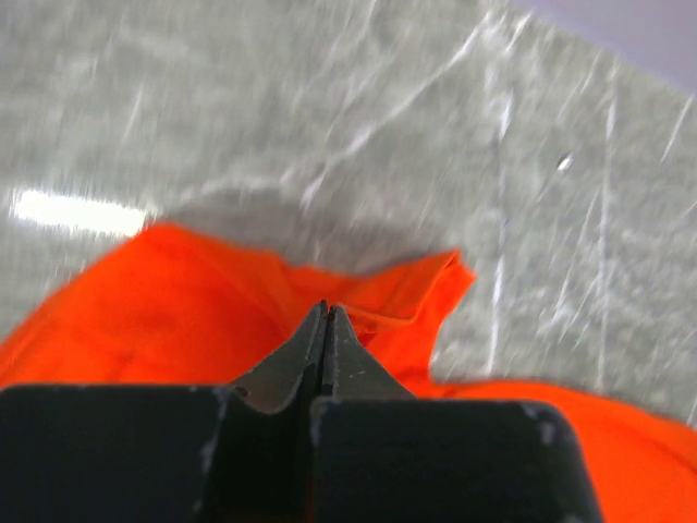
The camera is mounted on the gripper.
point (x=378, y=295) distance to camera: 252 millimeters
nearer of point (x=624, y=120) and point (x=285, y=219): point (x=285, y=219)
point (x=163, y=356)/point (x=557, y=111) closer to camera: point (x=163, y=356)
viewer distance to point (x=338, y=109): 241 millimeters
